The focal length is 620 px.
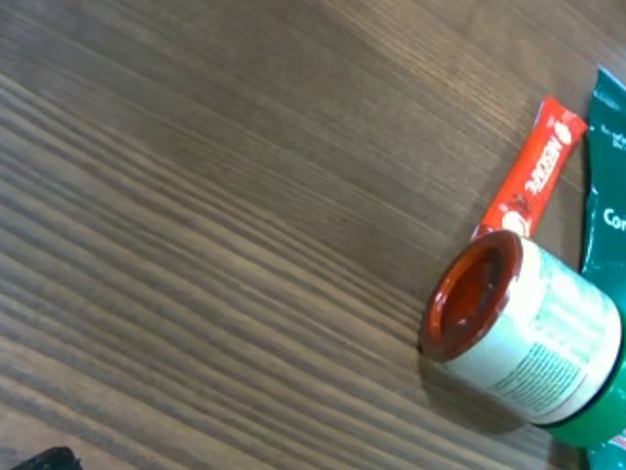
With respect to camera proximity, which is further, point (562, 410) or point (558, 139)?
point (558, 139)

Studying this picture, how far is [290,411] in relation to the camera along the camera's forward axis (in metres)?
0.239

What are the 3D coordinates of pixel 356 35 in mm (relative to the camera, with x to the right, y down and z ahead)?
(24, -103, 323)

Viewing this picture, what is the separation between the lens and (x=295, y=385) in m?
0.244

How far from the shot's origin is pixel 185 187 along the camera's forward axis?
0.255 m

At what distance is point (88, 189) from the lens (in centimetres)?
24.0

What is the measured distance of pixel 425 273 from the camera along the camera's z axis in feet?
0.946

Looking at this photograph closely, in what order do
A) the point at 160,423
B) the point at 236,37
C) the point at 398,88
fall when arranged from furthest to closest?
1. the point at 398,88
2. the point at 236,37
3. the point at 160,423

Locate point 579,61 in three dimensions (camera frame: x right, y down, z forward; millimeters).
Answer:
(182, -119, 404)

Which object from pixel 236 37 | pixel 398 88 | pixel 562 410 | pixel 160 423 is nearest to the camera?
pixel 160 423

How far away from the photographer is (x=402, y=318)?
27.5cm

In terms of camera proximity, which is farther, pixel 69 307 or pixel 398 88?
pixel 398 88

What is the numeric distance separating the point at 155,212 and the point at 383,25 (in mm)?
166

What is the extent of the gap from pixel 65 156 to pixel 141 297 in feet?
0.191

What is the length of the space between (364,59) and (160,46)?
0.101 metres

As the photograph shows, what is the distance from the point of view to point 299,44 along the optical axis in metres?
0.304

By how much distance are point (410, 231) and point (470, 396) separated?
83mm

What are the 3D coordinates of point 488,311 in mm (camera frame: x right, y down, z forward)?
(67, 29, 229)

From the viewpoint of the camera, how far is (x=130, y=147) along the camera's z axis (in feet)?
0.826

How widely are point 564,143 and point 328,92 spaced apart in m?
0.146

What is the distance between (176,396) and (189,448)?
0.061 ft

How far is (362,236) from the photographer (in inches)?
11.06

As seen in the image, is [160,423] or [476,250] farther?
[476,250]
